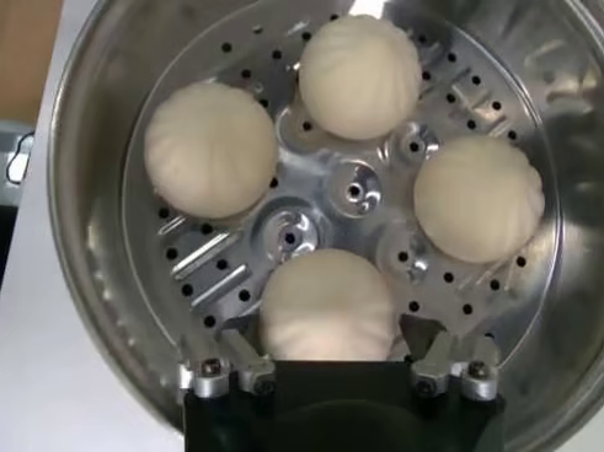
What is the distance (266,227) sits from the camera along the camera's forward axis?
0.24m

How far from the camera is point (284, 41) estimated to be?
25.4 centimetres

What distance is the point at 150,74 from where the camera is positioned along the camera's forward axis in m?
0.23

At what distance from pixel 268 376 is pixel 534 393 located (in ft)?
0.52

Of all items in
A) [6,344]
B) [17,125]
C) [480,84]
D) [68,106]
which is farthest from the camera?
[17,125]

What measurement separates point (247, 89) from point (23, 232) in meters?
0.27

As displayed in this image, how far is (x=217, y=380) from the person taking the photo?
14.1 centimetres

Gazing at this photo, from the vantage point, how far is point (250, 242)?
240 mm

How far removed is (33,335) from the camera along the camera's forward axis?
0.36m

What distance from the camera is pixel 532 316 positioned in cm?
24.3

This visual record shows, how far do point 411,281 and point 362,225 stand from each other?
0.165 feet

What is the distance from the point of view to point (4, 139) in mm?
821

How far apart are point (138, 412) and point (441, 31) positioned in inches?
15.17

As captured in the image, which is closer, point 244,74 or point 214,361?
point 214,361

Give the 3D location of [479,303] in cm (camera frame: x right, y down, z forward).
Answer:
(11.5, 5.1, 25.8)

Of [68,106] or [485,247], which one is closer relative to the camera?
[68,106]

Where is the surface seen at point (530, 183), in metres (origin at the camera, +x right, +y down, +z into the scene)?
(0.124, -0.023, 0.213)

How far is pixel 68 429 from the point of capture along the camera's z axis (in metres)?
0.35

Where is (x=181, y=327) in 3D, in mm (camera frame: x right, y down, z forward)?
(-72, 61, 243)

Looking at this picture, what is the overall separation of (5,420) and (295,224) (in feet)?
1.05

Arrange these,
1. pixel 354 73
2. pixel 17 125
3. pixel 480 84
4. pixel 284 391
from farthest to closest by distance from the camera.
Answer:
pixel 17 125 → pixel 480 84 → pixel 354 73 → pixel 284 391

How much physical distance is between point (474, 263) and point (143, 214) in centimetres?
20.6

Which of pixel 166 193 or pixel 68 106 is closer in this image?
pixel 68 106
